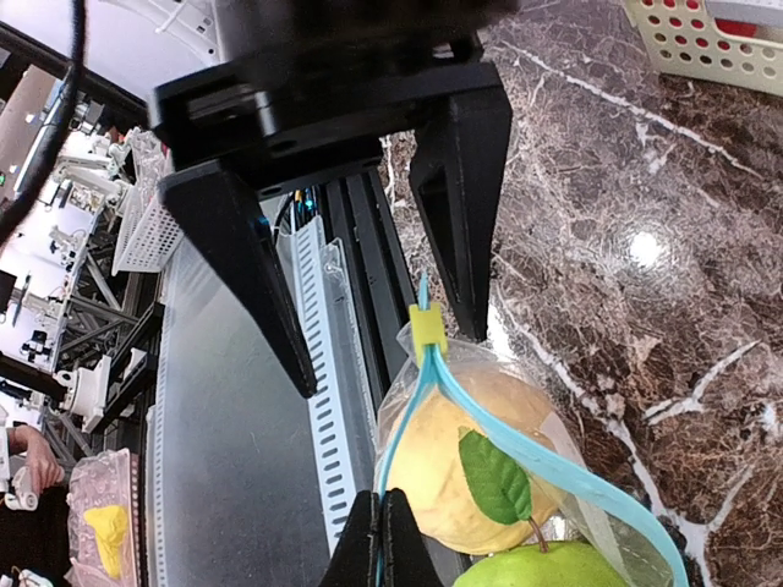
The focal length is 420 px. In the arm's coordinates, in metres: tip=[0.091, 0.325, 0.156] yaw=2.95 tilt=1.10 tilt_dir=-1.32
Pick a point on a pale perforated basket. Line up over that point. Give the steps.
Pale perforated basket: pixel (686, 43)
Where the gripper would land: (464, 502)
Error right in the image ≈ 0.159 m
Error up in the image ≈ 0.223 m
Image right, in the arm's axes = (cos(yaw), sin(yaw)) = (cos(2.95), sin(2.95)) = (-0.982, 0.190)
Image up, in the arm's axes = (-sin(yaw), cos(yaw)) = (-0.190, -0.982)
Move = error right · image right + error up · image up = 0.159 · (-0.982, 0.190) + 0.223 · (-0.190, -0.982) = (-0.199, -0.189) m
Target = tip + move = (0.091, 0.325) + (-0.199, -0.189) = (-0.108, 0.136) m
Distance to move = √((-0.199)² + (-0.189)²) = 0.274 m
Lined up already (within 0.02 m)? 0.274 ≥ 0.02, so no
